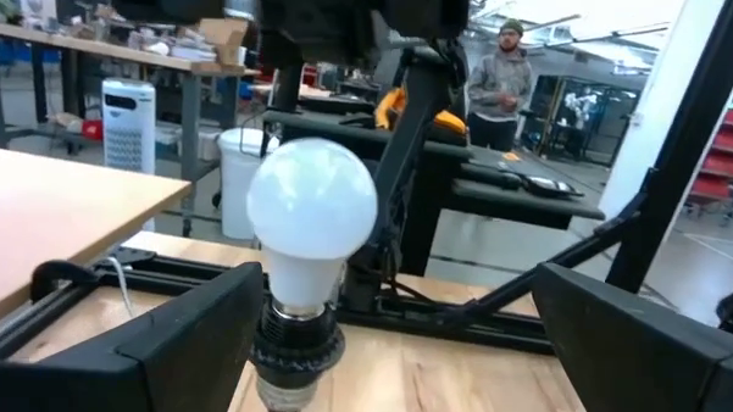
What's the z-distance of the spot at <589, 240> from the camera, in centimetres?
53.9 cm
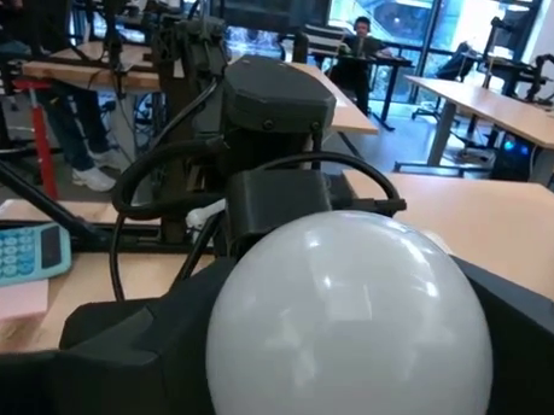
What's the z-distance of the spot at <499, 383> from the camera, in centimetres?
7.2 cm
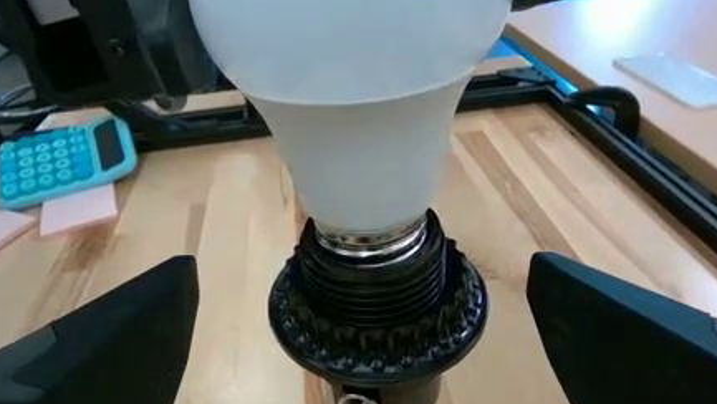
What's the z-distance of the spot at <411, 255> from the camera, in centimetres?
12.7 cm
